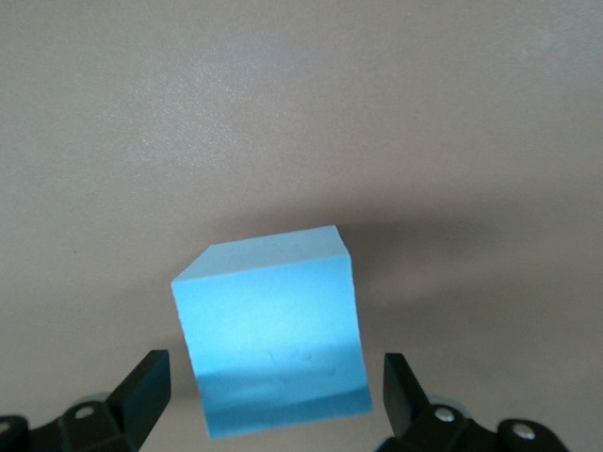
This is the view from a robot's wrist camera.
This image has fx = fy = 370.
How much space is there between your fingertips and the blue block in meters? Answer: The blue block is located 0.052 m from the end effector's fingertips.
